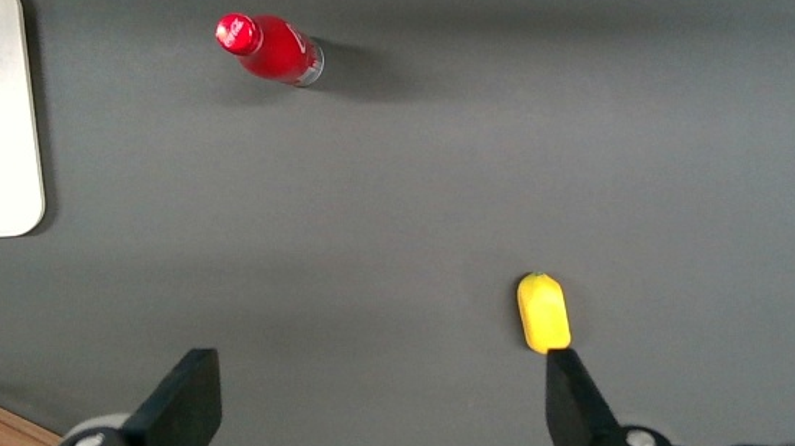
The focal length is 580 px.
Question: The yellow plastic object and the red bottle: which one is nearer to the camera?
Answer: the red bottle

